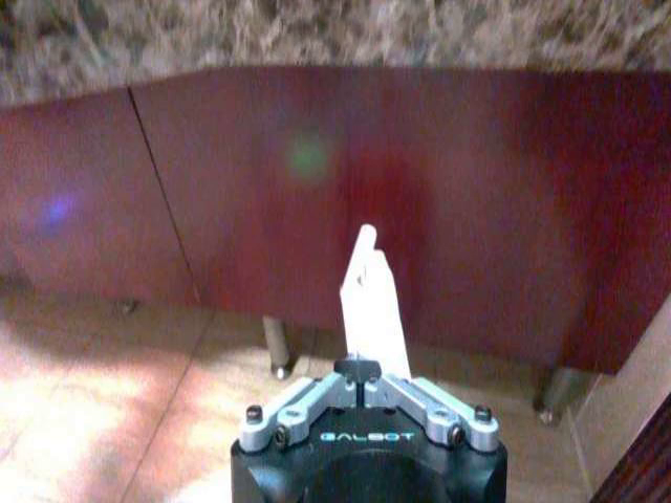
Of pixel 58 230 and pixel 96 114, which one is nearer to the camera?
pixel 96 114

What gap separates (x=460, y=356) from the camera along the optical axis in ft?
2.752

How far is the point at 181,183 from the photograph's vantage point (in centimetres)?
55.1

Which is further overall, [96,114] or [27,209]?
[27,209]

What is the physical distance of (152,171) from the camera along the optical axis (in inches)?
21.54

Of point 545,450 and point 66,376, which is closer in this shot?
point 545,450

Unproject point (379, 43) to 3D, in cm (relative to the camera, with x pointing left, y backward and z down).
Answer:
(-4.1, -35.5, -16.9)

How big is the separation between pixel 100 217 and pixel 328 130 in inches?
18.30

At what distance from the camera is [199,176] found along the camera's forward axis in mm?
538

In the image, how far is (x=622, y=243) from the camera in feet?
1.508

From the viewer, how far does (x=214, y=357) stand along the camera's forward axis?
0.874 m

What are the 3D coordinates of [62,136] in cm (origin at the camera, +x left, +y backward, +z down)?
(45.2, -55.0, -15.1)

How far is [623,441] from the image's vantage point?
0.570 m

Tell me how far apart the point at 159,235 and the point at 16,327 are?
709 millimetres

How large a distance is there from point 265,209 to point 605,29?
44.4cm

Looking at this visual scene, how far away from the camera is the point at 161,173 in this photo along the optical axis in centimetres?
54.8

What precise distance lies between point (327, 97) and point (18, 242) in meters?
0.732

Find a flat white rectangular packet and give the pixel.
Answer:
[372,304]
